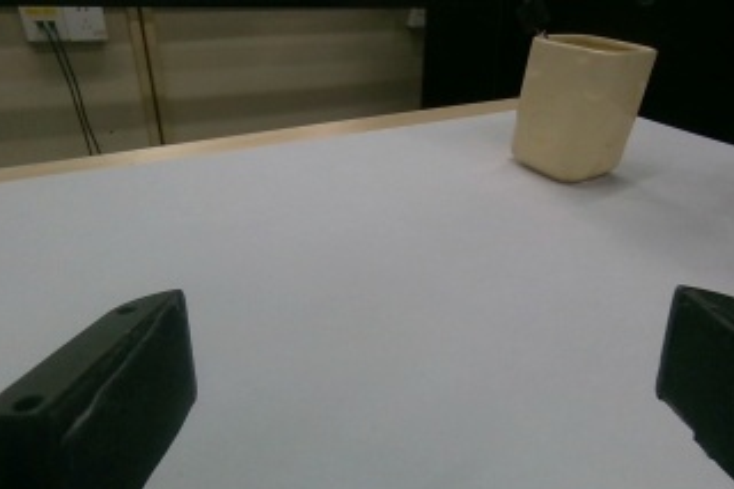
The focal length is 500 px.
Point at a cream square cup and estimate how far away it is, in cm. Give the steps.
Pixel: (588, 74)
Edge pixels: (522, 95), (634, 120)
Span in pixels = √((634 - 522)² + (120 - 95)²) = 115 px
Actual span ≈ 9.7 cm
Depth = focal length × actual span / span in pixels = 500 × 9.7 / 115 = 42.2 cm
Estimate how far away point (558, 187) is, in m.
0.43
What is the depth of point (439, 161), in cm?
46.2
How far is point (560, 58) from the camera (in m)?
0.40
